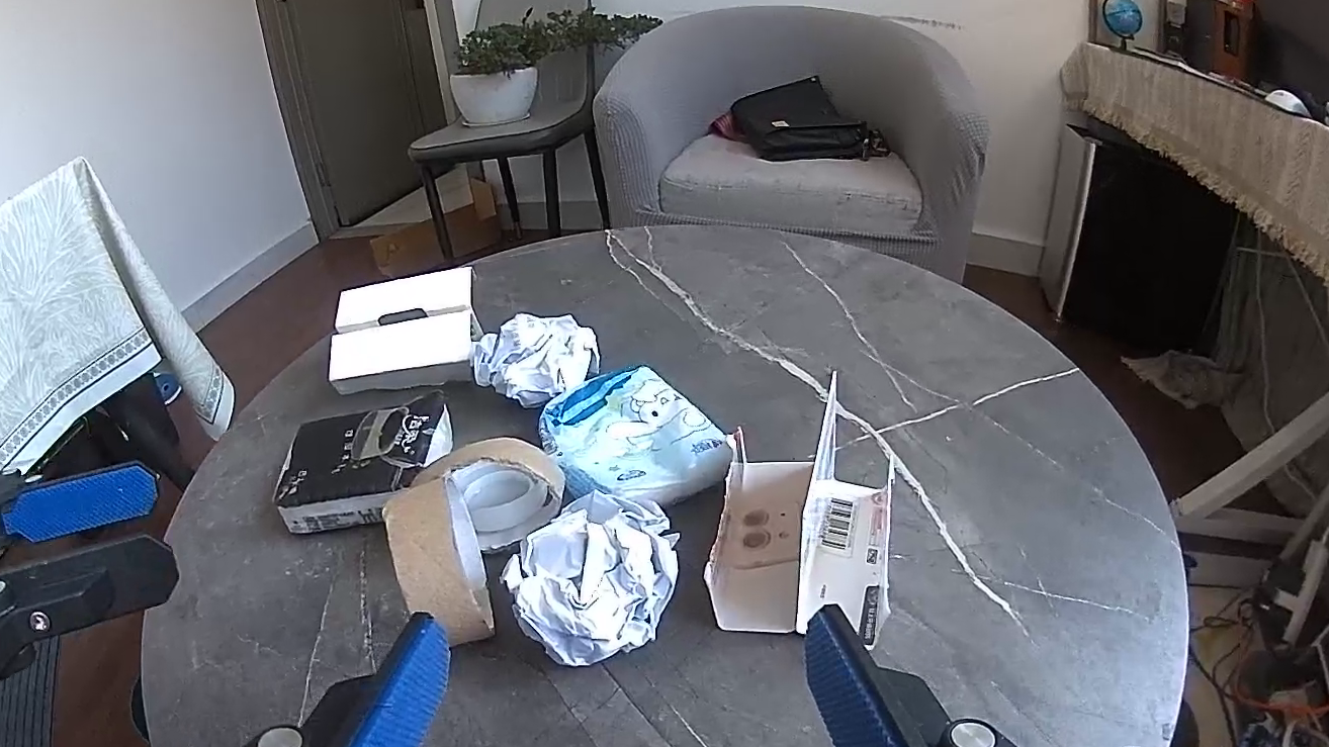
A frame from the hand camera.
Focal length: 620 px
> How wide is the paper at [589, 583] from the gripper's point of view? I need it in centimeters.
5.4 centimeters, roughly.
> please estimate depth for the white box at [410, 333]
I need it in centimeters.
I'd say 29.6 centimeters.
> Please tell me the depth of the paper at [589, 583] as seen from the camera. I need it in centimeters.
I'd say 17.2 centimeters.
